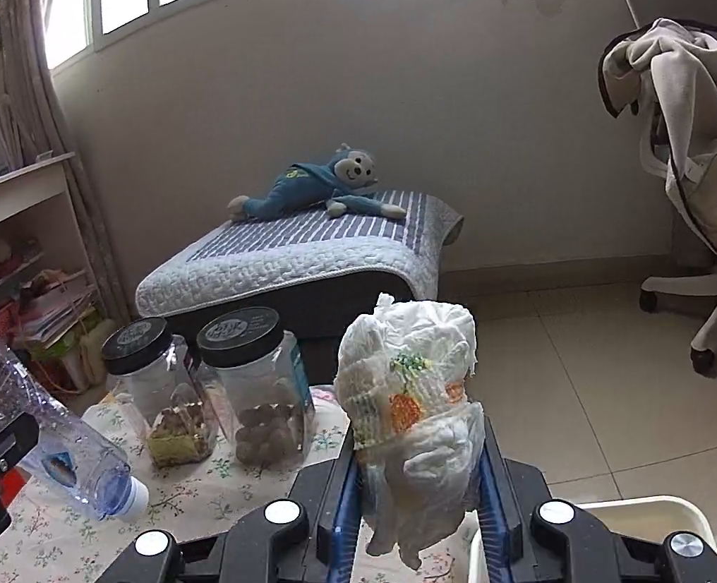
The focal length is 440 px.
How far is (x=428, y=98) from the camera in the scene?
3.627 ft

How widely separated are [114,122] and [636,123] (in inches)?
64.39

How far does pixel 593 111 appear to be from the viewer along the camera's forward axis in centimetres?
104.3

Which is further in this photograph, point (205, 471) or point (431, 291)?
point (431, 291)

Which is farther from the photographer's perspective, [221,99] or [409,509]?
[221,99]

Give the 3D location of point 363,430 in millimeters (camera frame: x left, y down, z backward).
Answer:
(-1, 32, -98)

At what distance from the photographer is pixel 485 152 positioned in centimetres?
114.5

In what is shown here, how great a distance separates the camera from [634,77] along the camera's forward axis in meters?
0.788

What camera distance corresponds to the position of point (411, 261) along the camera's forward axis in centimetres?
69.6

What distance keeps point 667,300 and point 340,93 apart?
1.120 m

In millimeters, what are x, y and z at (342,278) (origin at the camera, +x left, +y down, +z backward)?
(24, -20, -667)

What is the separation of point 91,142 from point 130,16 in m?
0.446

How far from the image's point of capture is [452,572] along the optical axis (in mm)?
312

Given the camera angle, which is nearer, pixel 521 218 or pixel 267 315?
pixel 267 315

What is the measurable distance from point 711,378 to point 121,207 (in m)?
1.790

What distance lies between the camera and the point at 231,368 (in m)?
0.406

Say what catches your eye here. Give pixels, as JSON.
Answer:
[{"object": "bin", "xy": [592, 509]}]

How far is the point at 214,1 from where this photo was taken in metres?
1.044
